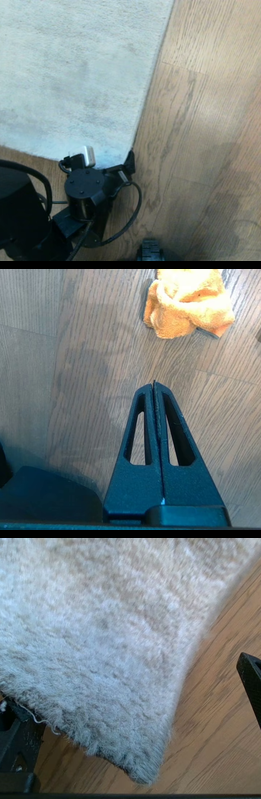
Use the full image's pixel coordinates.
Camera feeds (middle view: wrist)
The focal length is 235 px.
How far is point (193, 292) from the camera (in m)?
0.316
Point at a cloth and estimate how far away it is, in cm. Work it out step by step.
Location: (187, 301)
Edge pixels: (146, 303), (231, 303)
Size in the image = 231 − 146 = 85 px
Real size ≈ 12.6 cm
Depth = focal length × real size / size in the image = 235 × 12.6 / 85 = 34.8 cm
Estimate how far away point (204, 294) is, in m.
0.322
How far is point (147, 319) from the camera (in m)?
0.366
